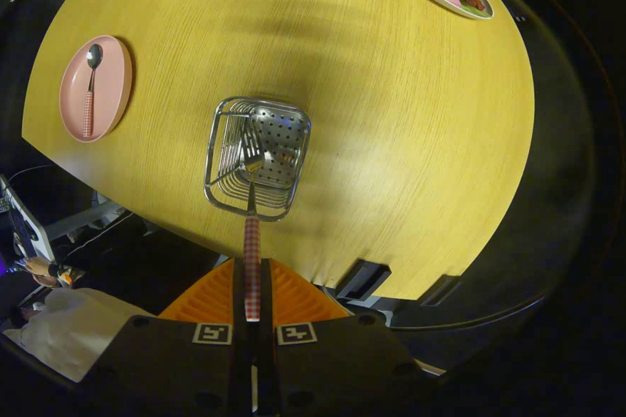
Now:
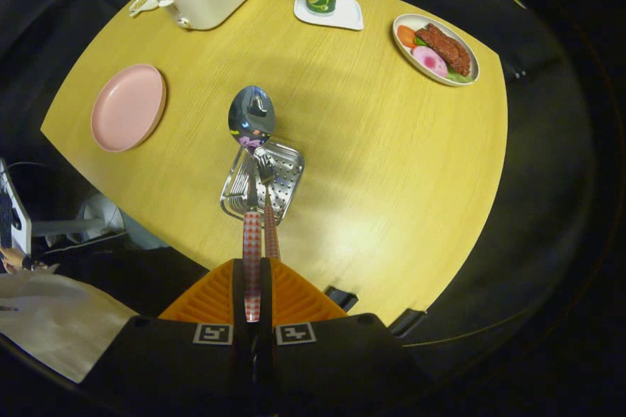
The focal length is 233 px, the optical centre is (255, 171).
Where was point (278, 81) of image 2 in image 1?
[256, 19]
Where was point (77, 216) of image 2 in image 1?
[92, 203]
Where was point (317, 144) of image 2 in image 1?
[323, 87]
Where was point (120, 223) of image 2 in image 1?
hidden
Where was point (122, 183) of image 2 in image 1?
[109, 173]
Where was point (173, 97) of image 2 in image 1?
[139, 64]
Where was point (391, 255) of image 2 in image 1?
[426, 218]
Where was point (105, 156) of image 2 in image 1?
[84, 147]
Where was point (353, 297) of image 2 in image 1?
[385, 269]
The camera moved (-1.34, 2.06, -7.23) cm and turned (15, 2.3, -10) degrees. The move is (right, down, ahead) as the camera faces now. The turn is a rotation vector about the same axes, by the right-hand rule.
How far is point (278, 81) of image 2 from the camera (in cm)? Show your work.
In image 1: (256, 19)
Lens distortion: too large to triangulate
Depth by eye ≈ 35.9 cm
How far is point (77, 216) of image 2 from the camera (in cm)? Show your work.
In image 1: (92, 203)
Lens distortion: too large to triangulate
Depth by eye ≈ 149.3 cm
